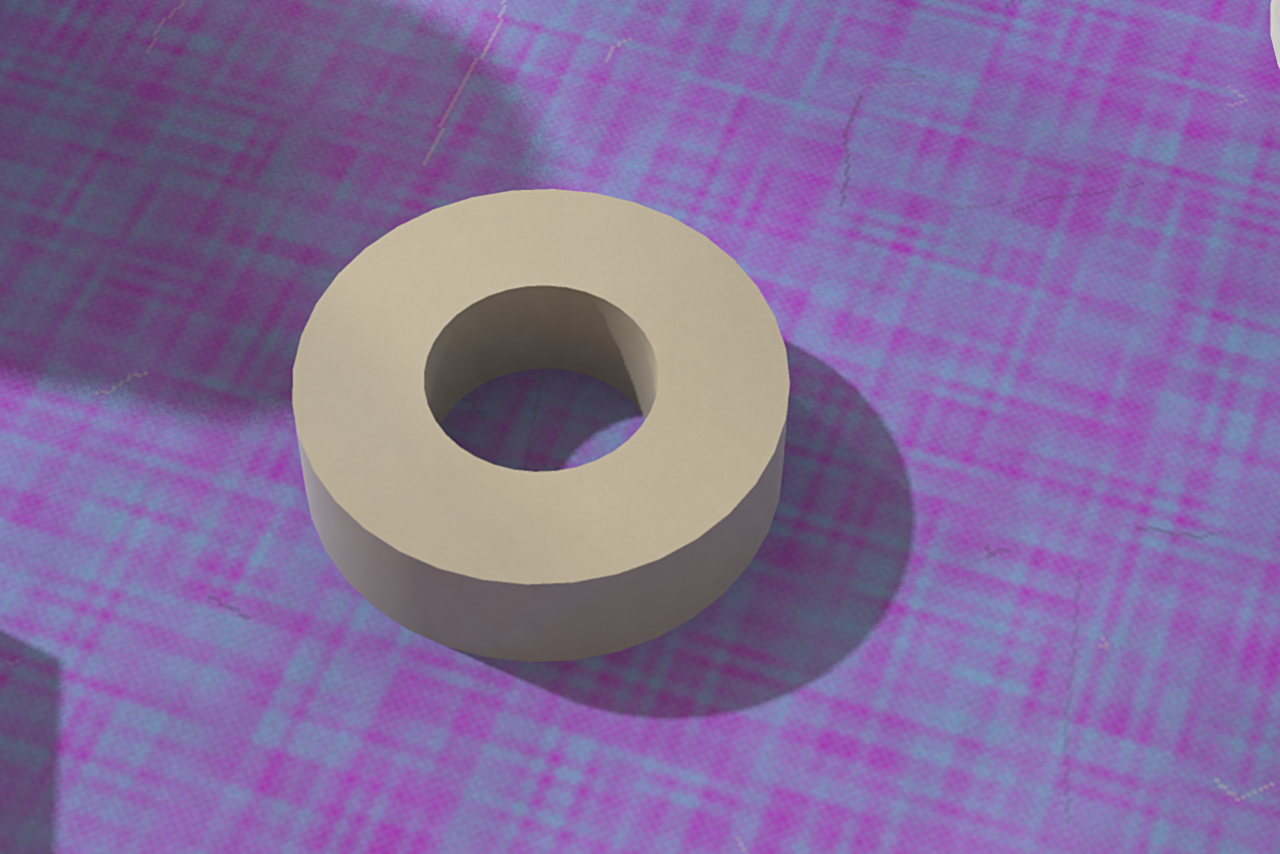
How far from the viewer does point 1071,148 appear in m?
0.433

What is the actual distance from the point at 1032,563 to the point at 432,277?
92 millimetres

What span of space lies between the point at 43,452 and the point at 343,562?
0.049 m

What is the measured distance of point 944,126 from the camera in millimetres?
436

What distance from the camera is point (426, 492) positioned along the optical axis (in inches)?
14.59

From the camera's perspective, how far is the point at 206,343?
409 millimetres

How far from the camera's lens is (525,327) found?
0.399m

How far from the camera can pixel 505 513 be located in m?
0.369

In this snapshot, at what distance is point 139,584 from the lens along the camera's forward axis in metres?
0.384

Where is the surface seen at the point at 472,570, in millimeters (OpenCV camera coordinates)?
(-22, 19, 363)

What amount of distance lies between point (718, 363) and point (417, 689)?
0.060 m

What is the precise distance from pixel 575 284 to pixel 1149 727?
99 mm

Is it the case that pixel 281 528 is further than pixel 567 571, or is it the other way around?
pixel 281 528

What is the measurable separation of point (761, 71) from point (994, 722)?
4.78 inches

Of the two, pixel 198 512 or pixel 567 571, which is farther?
pixel 198 512

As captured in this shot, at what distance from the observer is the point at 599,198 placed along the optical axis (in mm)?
401

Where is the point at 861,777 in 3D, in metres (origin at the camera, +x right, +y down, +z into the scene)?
(0.029, 0.046, 0.367)

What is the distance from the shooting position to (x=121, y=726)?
1.218 ft

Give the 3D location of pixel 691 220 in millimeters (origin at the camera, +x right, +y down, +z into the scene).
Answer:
(8, -31, 424)

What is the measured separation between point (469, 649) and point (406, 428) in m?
0.031
